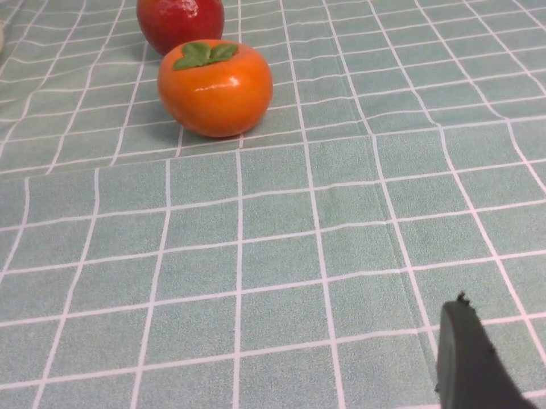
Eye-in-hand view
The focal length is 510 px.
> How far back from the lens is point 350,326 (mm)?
It's roughly 263 mm from the lens.
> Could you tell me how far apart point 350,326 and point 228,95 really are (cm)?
They're about 18.9 cm apart.
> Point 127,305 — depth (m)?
Depth: 0.297 m.
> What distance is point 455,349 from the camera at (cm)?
It's roughly 8.9 cm from the lens.
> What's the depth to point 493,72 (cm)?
That's 42.9 cm.
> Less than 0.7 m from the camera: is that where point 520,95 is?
yes
